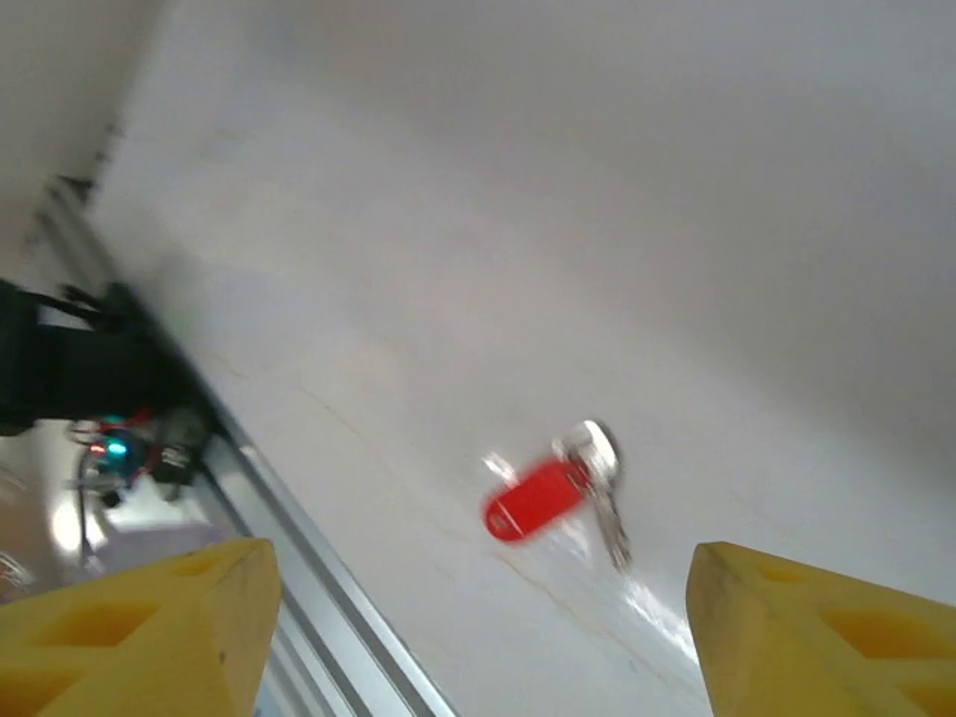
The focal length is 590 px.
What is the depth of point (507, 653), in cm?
23.5
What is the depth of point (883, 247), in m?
0.179
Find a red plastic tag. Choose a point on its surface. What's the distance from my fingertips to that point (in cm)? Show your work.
Where the fingertips would meet: pixel (483, 568), depth ≈ 9.4 cm
Red plastic tag: pixel (548, 492), depth ≈ 22.9 cm
Forward = object depth − fingertip depth = 22.9 − 9.4 = 13.5 cm
Right of the fingertips ≈ 2.7 cm
Down from the fingertips ≈ 1.9 cm
Straight-line distance = √(forward² + right² + down²) = √(13.5² + 2.7² + 1.9²) = 13.9 cm
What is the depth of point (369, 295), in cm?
30.7
